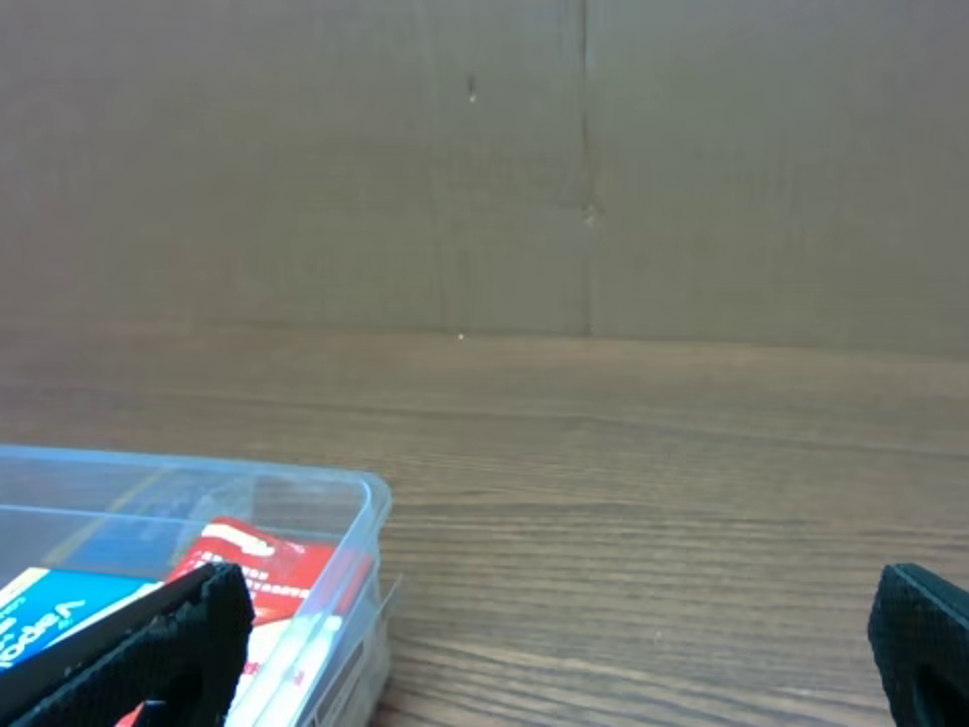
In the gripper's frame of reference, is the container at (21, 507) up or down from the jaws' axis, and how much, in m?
Down by 0.126 m.

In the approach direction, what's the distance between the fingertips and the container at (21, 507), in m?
About 0.185 m.

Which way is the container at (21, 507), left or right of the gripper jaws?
Left!

